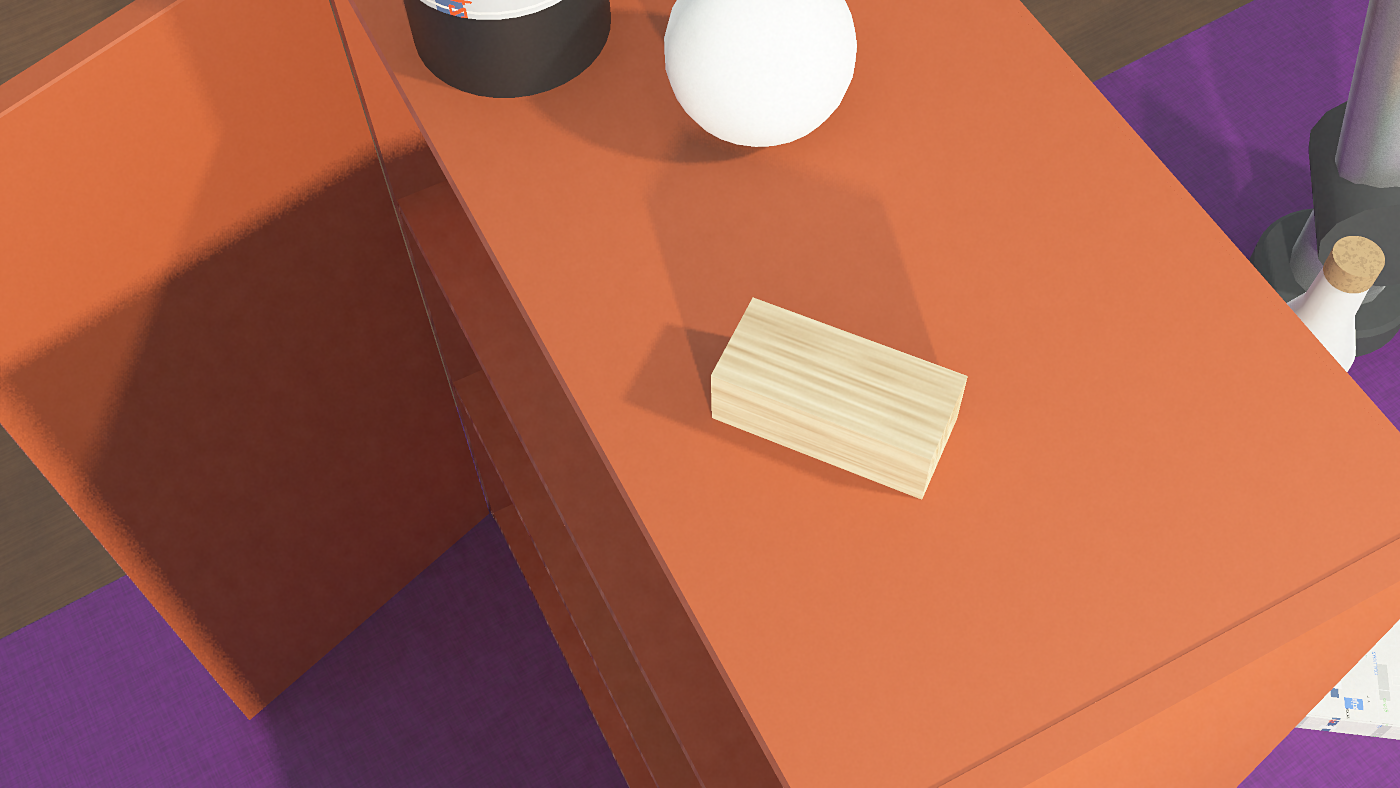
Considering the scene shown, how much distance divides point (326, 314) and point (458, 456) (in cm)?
21.9

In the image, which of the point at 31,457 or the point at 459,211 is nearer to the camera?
the point at 31,457

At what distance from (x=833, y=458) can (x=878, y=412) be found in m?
0.025

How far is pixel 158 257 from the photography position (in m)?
0.667

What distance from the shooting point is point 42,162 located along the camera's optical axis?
588 millimetres

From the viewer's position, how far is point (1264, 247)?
1135mm

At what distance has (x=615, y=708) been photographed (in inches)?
38.76

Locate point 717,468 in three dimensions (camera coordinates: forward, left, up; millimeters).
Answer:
(477, -6, -24)

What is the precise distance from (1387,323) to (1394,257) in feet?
0.280

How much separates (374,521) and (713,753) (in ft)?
1.344

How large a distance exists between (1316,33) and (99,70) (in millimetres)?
1057

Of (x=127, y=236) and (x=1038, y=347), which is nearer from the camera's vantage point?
(x=1038, y=347)

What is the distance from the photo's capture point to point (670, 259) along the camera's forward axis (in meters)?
0.520

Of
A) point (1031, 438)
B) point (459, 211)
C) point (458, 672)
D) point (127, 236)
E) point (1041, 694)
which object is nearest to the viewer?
point (1041, 694)

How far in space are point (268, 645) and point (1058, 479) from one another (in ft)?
2.060

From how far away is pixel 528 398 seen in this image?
69.7cm

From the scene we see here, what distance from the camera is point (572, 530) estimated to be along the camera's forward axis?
66.2 centimetres

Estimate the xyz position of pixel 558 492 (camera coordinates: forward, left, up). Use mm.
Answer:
(672, 63, -44)

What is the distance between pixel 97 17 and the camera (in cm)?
228.5

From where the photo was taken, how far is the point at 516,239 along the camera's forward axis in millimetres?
525

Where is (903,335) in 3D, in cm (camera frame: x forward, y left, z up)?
(50.1, -6.8, 1.9)

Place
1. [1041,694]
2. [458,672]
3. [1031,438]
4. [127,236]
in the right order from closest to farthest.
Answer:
[1041,694], [1031,438], [127,236], [458,672]
